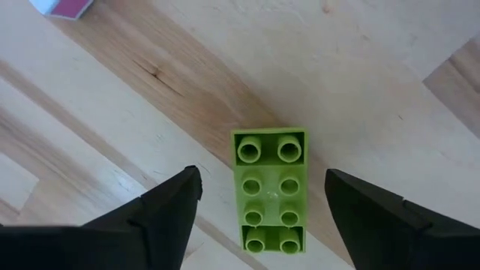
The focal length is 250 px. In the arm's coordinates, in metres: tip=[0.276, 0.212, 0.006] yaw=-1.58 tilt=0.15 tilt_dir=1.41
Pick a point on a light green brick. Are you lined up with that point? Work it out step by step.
Light green brick: at (269, 190)
Going straight down, the gripper lands at: (263, 177)
Error right in the image ≈ 0.003 m
Error up in the image ≈ -0.006 m
Image right, in the arm's axes = (cos(yaw), sin(yaw)) = (cos(-1.58), sin(-1.58)) = (-0.009, -1.000)
Image up, in the arm's axes = (-sin(yaw), cos(yaw)) = (1.000, -0.009)
Move = error right · image right + error up · image up = 0.003 · (-0.009, -1.000) + (-0.006) · (1.000, -0.009) = (-0.006, -0.003) m
Goal = tip + move = (0.276, 0.212) + (-0.006, -0.003) = (0.270, 0.209) m
Distance to move = √((-0.006)² + (-0.003)²) = 0.007 m
Lined up (within 0.02 m)? 0.007 < 0.02, so yes
